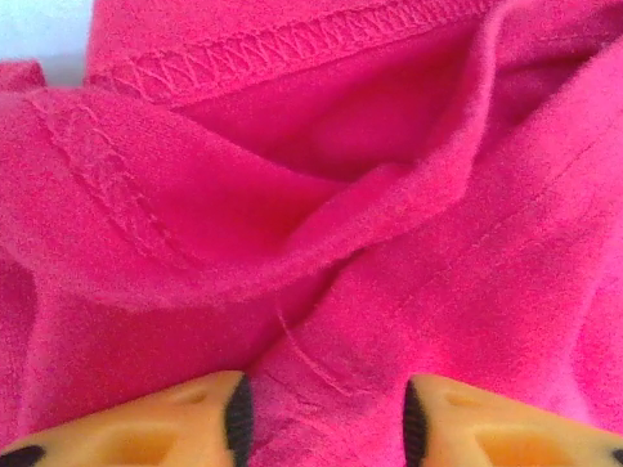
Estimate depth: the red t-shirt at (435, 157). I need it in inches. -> approx. 3.4 in
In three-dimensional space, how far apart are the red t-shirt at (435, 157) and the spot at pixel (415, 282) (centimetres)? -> approx. 2.2 cm
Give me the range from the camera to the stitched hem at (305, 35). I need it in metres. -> approx. 0.085 m
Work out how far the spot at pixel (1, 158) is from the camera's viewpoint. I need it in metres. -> approx. 0.067 m
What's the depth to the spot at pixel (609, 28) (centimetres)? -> approx. 10.2 cm
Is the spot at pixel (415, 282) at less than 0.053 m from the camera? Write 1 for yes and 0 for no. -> 0
